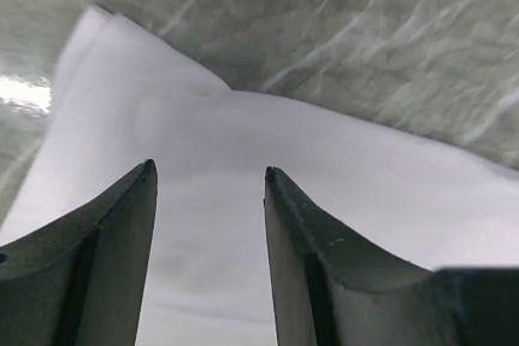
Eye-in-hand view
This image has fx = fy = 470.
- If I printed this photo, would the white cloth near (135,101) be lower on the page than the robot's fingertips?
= no
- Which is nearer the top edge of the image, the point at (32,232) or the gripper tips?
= the gripper tips
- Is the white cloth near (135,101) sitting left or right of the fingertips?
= left
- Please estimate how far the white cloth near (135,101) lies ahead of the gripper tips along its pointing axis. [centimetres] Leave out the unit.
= 4.8
